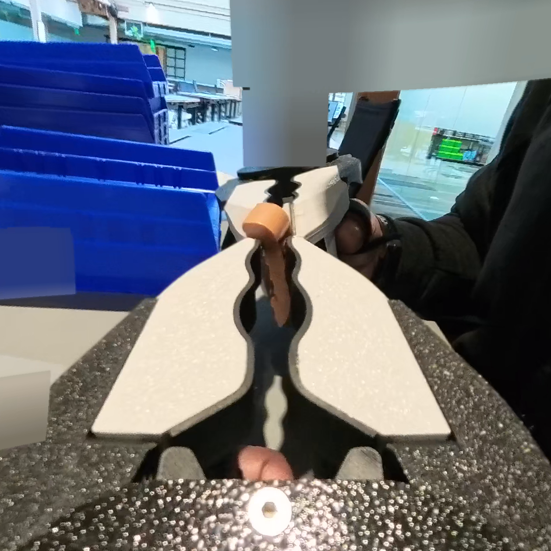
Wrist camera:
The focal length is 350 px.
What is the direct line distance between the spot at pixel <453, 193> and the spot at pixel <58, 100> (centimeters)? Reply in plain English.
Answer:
Approximately 422.9 centimetres.
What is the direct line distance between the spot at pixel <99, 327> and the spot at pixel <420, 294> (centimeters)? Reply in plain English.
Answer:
Approximately 29.0 centimetres.
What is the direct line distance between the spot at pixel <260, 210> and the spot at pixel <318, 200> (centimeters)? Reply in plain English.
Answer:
Approximately 3.7 centimetres.
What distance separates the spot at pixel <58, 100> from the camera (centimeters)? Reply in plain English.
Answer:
Around 55.9 centimetres.
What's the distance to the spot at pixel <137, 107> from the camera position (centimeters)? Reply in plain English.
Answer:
The spot at pixel <137, 107> sits about 58.1 centimetres away.
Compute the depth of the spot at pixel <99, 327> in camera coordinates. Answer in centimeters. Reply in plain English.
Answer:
That's 27.1 centimetres.
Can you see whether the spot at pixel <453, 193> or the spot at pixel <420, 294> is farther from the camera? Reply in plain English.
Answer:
The spot at pixel <453, 193> is further away.
